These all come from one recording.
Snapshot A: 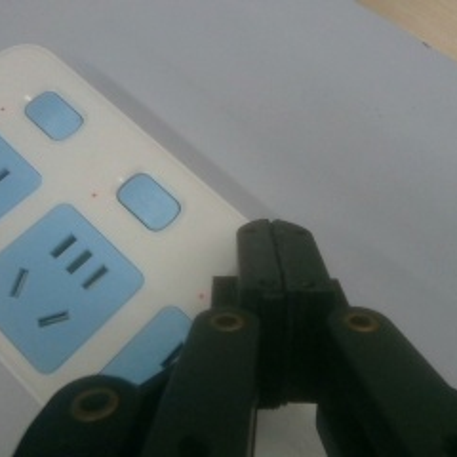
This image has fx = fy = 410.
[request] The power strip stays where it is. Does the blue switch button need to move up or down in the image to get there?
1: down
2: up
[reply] 1: down
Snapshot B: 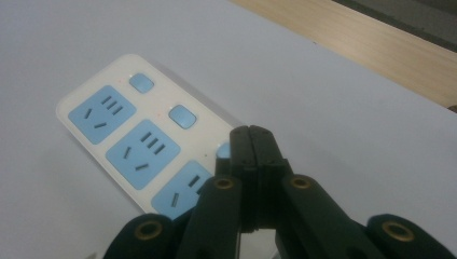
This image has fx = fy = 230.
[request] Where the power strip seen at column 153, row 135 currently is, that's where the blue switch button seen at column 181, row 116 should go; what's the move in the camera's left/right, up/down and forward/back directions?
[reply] left by 1.6 cm, then down by 1.2 cm, then back by 0.6 cm
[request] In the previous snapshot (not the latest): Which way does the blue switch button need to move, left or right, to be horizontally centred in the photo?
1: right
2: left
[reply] 1: right
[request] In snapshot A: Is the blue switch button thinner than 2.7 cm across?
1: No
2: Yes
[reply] 2: Yes
